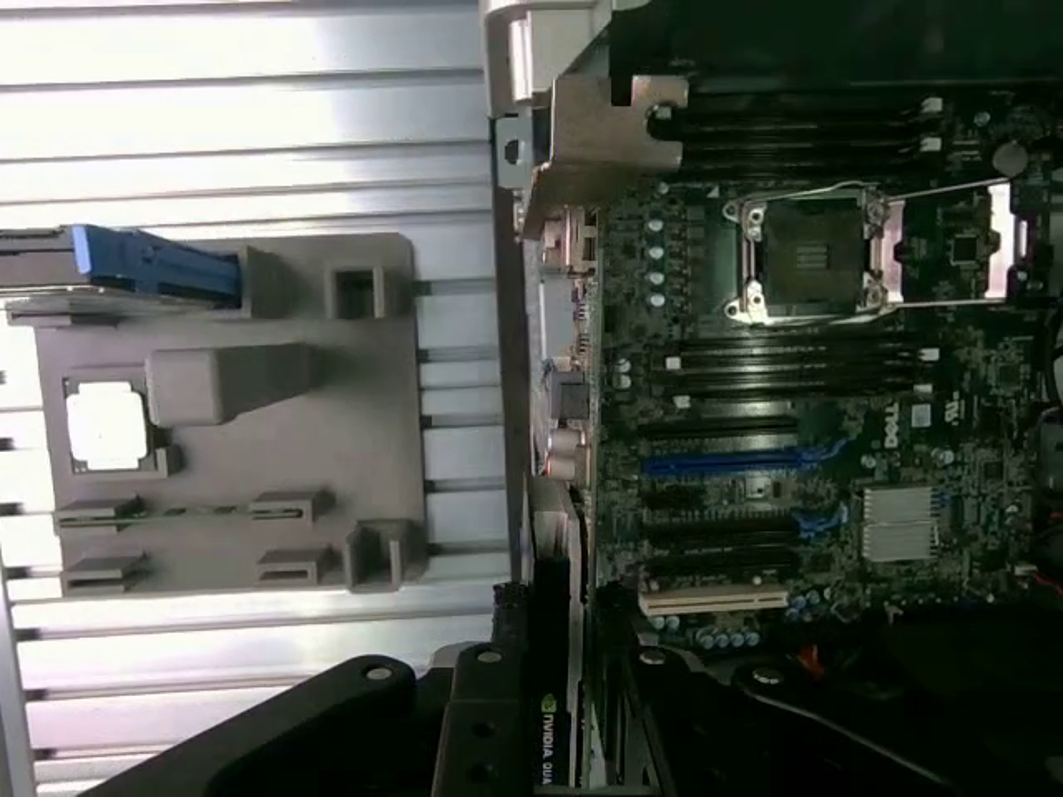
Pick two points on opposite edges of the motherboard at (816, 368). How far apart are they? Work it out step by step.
Actual span ≈ 30.6 cm
Opposite edges: (814, 623), (820, 96)
Span in pixels = √((820 - 814)² + (623 - 96)²) = 527 px
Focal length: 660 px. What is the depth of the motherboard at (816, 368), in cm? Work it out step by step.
Distance from the camera = focal length × actual span / span in pixels = 660 × 30.6 / 527 = 38.3 cm
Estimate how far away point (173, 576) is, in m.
0.392
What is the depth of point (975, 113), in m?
0.367
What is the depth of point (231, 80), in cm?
37.0
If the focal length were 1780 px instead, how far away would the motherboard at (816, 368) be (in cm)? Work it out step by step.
Distance from the camera = focal length × actual span / span in pixels = 1780 × 30.6 / 527 = 103.4 cm
